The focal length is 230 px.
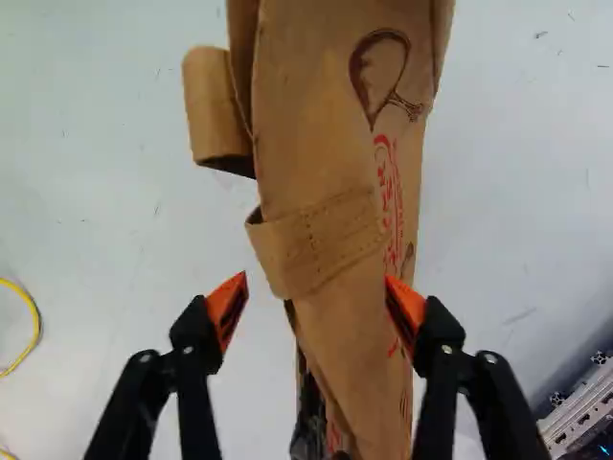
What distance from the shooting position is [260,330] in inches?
16.49

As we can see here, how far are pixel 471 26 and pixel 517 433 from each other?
1.289 feet

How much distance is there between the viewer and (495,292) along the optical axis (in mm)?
355

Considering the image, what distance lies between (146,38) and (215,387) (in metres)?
0.609

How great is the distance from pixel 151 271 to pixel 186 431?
0.408 metres

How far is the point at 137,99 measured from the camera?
1.074ft

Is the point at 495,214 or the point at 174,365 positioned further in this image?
the point at 495,214

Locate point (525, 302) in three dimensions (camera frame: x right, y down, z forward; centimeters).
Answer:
(33.5, 10.2, 35.6)

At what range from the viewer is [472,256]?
342 mm

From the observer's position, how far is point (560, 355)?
0.378 metres

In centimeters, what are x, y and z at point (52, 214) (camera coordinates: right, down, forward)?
(-47.3, -4.3, 39.7)

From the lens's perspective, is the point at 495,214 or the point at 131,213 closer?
the point at 495,214

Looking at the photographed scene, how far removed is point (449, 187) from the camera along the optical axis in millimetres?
319

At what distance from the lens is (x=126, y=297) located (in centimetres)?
43.1

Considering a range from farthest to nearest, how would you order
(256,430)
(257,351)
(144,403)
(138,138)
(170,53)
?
(256,430) → (257,351) → (138,138) → (170,53) → (144,403)

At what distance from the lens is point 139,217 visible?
38.0 centimetres

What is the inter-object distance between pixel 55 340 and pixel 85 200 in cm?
36.6
